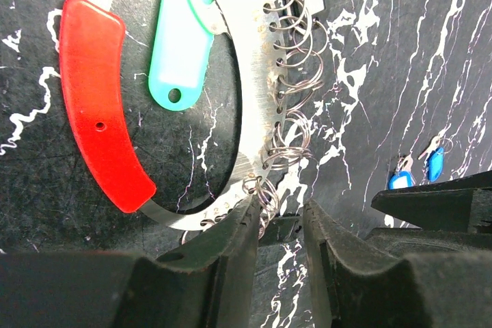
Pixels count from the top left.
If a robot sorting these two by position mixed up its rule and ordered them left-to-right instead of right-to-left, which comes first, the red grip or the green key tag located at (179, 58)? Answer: The red grip
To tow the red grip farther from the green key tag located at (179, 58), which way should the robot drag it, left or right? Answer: Left
